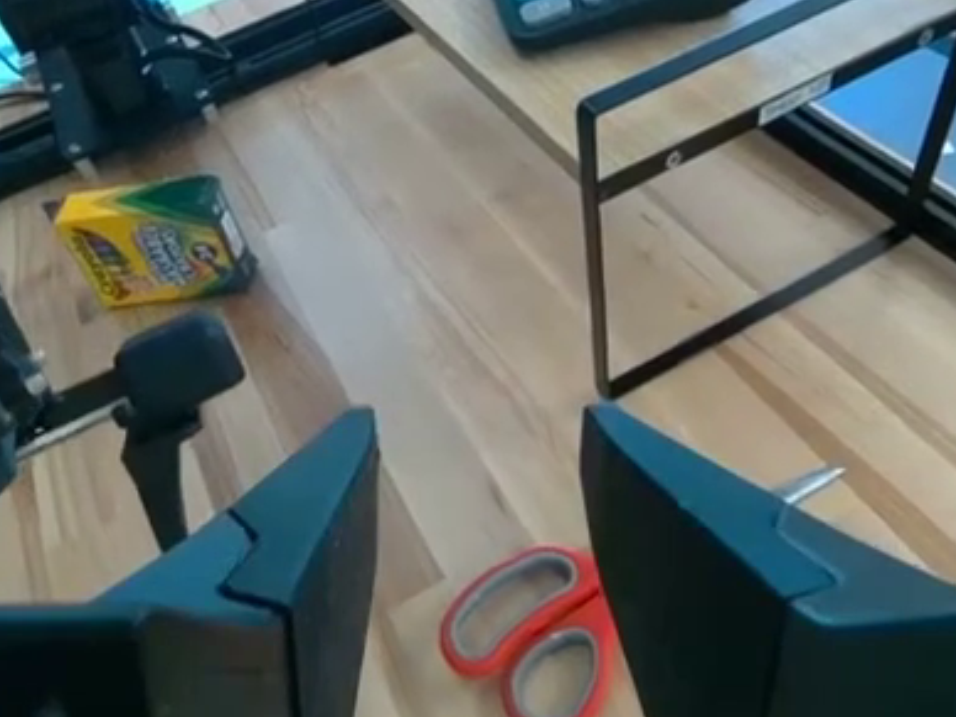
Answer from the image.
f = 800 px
Operator: How far should you strafe to line up with the scissors near 521,634?
Robot: right: 3.1 cm
Operator: For the gripper to line up with the scissors near 521,634, what vertical move in the end effector's frame is needed?
Robot: down: 19.0 cm
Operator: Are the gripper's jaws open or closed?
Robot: Open
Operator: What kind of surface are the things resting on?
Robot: A light wooden tabletop
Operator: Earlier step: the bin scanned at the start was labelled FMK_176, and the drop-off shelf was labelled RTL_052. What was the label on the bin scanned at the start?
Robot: FMK_176
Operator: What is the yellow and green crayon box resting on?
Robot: The wooden table
